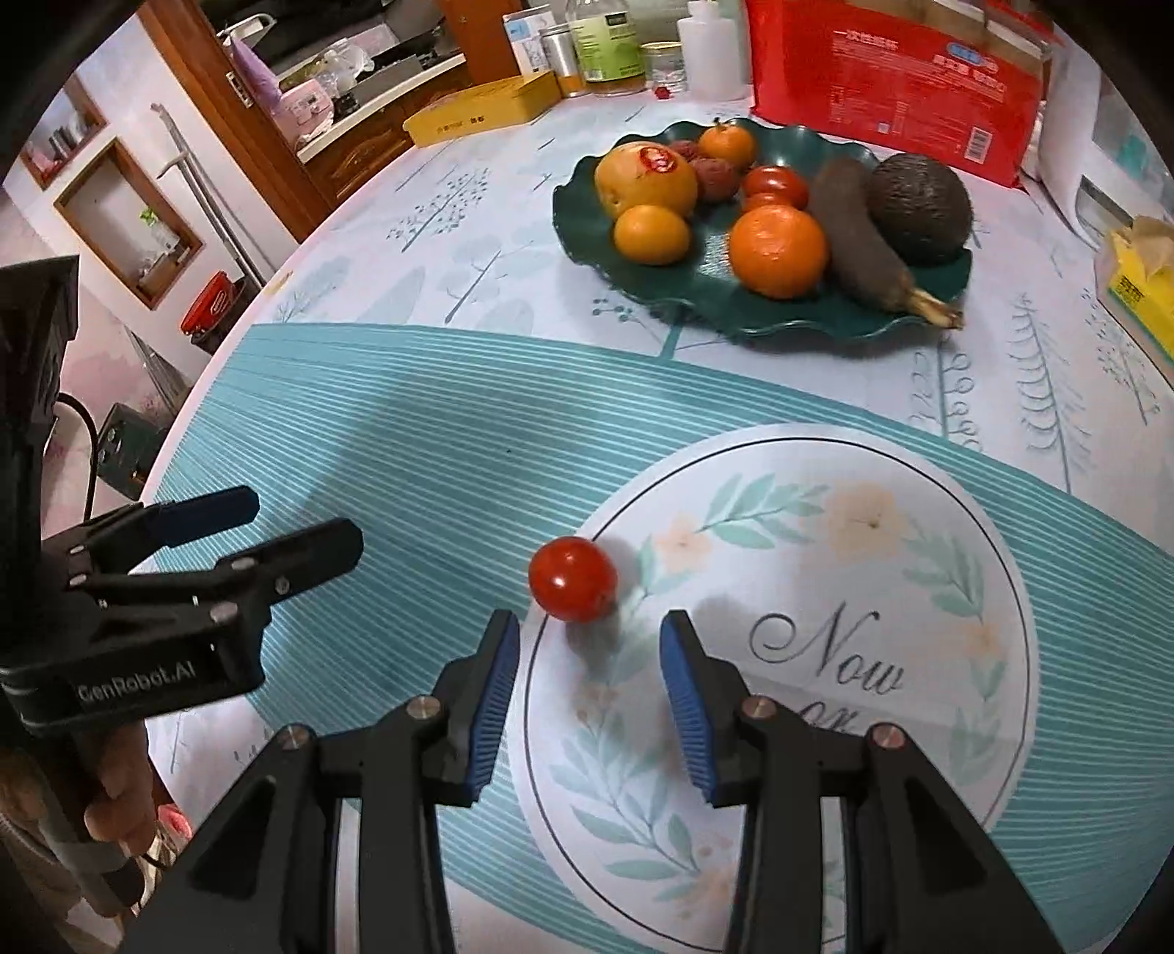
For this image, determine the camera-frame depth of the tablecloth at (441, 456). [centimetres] approximately 19.0 centimetres
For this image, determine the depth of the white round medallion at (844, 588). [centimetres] approximately 13.2 centimetres
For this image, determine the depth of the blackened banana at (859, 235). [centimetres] approximately 14.6 centimetres
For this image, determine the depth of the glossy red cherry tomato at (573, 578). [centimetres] approximately 13.2 centimetres
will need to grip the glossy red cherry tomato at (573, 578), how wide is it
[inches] approximately 1.1 inches
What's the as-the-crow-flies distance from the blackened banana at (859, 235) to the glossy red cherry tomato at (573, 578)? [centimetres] approximately 18.9 centimetres
